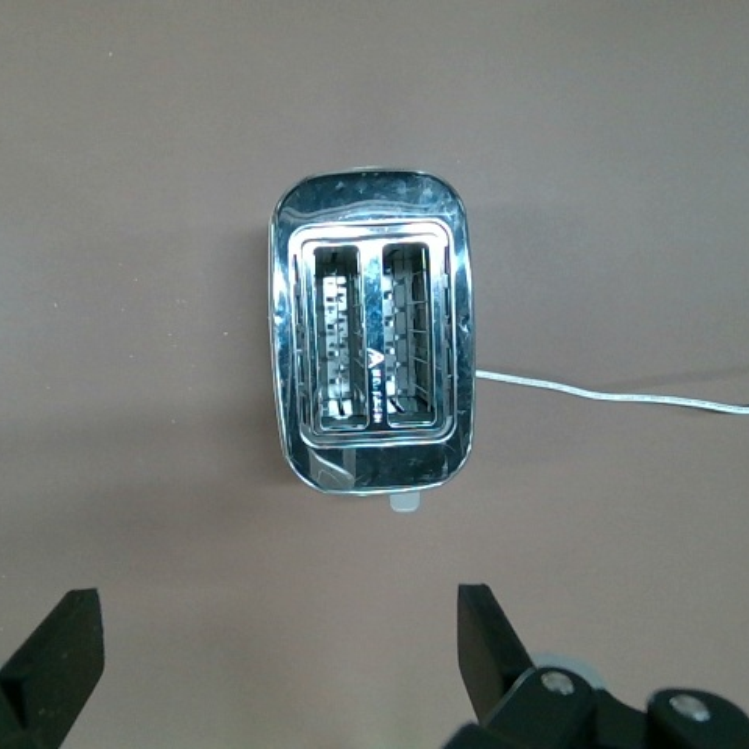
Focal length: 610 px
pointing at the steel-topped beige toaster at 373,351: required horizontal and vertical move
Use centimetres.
5.4 right and 4.4 up
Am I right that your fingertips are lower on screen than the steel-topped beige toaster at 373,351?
yes
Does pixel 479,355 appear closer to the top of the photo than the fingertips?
yes
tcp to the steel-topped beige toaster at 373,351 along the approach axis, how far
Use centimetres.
30.2
